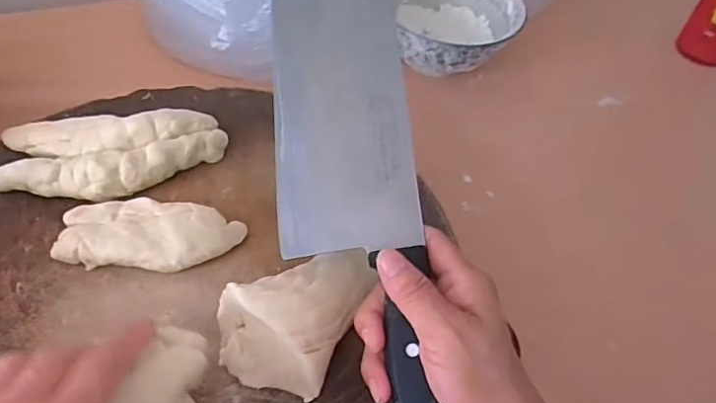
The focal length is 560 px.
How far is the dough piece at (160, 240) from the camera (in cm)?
36.4
